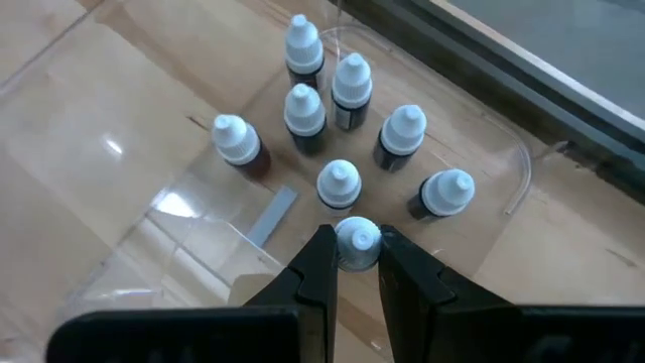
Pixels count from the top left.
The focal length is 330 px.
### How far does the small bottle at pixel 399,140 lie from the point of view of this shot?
13.7 centimetres.

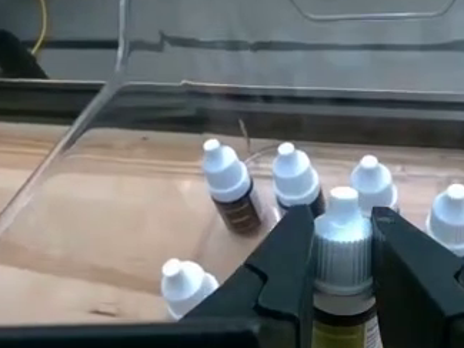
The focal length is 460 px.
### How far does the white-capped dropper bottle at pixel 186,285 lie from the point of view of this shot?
14.1 centimetres.

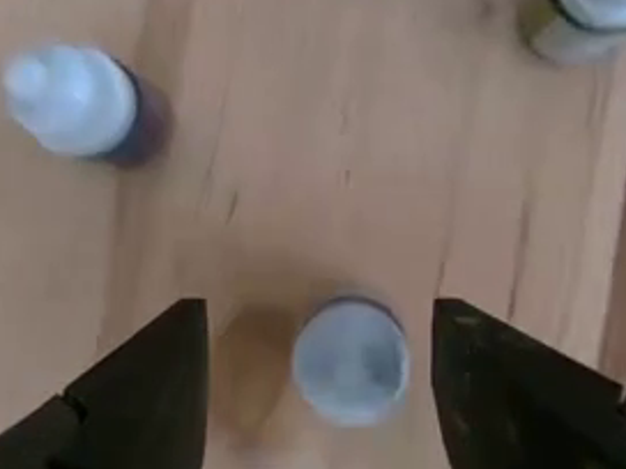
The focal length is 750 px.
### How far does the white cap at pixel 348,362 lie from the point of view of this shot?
10.3 centimetres.

